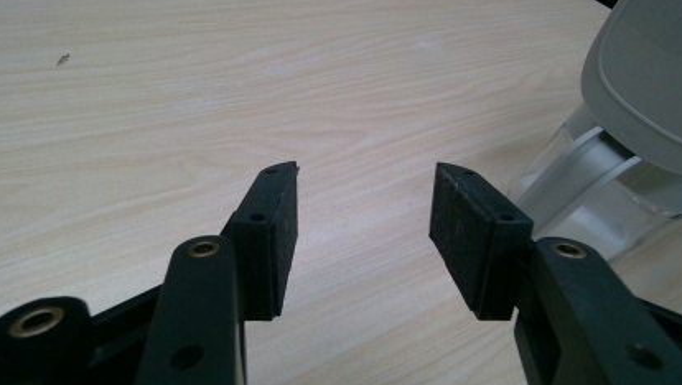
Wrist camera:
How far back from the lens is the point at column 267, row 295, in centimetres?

Close to 8.1 centimetres.

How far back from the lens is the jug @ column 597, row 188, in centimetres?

Close to 15.6 centimetres.

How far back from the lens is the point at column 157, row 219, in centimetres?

Close to 19.8 centimetres.

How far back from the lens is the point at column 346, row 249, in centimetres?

Close to 20.5 centimetres.

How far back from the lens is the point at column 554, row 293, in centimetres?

Close to 6.4 centimetres.

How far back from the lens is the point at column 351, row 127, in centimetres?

Close to 27.2 centimetres.

